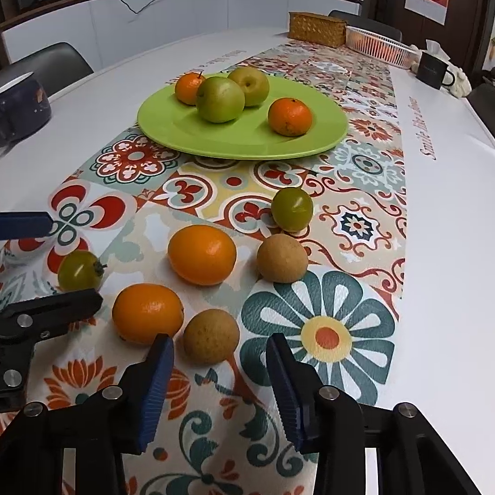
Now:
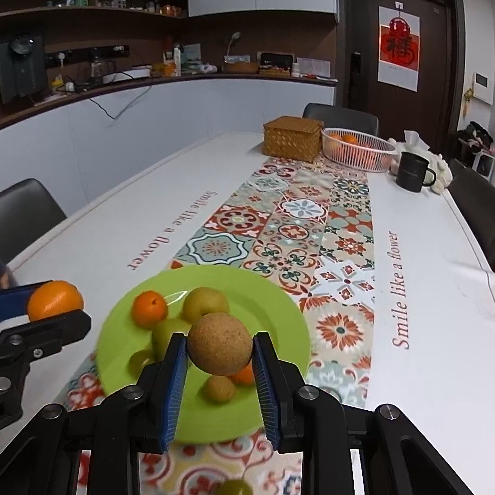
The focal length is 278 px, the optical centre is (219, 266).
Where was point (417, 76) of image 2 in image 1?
[445, 11]
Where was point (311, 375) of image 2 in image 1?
[349, 146]
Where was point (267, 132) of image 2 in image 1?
[292, 19]
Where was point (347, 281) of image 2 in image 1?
[372, 107]
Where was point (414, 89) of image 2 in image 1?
[442, 22]
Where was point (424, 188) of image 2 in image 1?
[443, 88]
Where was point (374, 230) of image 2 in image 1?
[395, 91]
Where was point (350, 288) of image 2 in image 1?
[376, 111]
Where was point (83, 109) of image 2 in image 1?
[106, 4]
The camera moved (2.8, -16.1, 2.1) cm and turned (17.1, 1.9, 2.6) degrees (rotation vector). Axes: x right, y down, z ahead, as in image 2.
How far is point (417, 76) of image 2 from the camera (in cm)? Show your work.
In image 1: (445, 11)
Lens distortion: too large to triangulate
Estimated depth ≈ 130.6 cm
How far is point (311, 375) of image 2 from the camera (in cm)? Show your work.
In image 1: (349, 146)
Lens distortion: too large to triangulate
Estimated depth ≈ 25.4 cm
